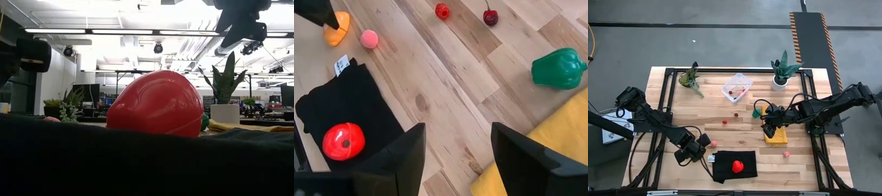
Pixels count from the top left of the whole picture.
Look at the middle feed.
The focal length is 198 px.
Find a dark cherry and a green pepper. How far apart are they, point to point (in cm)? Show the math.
Dark cherry: pixel (490, 16), depth ~ 28.9 cm
Green pepper: pixel (559, 67), depth ~ 22.0 cm
Gap in the image plane ~ 10.5 cm
Depth gap = 28.9 - 22.0 = 6.9 cm
Straight-line distance = sqrt(gap in the image plane**2 + depth gap**2) = sqrt(10.5**2 + 6.9**2) = 12.6 cm
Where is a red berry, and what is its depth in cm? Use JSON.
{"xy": [442, 11], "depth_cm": 31.5}
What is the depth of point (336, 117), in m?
0.34
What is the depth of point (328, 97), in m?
0.36
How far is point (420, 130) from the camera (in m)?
0.09
